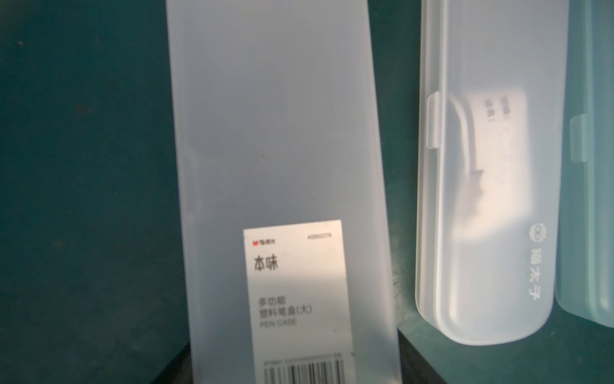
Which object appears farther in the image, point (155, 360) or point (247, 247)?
point (155, 360)

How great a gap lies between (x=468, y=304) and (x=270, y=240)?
0.112 meters

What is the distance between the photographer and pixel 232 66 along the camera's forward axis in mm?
83

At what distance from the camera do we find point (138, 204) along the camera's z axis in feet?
0.320

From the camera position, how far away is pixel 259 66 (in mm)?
85

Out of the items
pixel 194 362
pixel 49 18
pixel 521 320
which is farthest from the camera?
pixel 521 320

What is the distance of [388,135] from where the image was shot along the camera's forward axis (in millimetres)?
114

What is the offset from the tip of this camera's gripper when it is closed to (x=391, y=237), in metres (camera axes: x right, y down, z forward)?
(0.048, -0.034, 0.022)

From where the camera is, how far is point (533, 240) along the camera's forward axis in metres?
0.116

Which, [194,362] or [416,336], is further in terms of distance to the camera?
[416,336]

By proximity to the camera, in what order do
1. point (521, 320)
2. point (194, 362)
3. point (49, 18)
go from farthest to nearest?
1. point (521, 320)
2. point (49, 18)
3. point (194, 362)

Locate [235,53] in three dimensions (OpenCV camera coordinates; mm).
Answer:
(-27, -55, 84)

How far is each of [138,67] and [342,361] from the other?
139 millimetres

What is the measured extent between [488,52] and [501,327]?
135 mm

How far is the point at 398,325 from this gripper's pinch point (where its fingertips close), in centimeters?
5.9

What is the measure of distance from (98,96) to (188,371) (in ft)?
0.361

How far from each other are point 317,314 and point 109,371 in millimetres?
105

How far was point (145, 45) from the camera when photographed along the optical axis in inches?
3.74

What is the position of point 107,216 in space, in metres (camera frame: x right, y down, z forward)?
(-0.088, 0.005, 0.096)

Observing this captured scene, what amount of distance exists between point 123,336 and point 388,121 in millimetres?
162

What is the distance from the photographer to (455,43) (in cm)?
10.4

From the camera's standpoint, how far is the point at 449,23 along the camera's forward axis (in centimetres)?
10.3

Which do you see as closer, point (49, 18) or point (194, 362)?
point (194, 362)

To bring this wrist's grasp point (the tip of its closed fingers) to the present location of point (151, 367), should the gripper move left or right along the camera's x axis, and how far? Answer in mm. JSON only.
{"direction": "left", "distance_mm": 72}

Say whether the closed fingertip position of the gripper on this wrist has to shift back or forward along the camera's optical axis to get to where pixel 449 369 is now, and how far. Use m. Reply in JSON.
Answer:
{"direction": "forward", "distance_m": 0.033}

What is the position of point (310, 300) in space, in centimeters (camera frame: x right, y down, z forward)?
(0.2, 3.1, 7.4)

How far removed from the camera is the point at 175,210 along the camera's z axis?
0.328ft
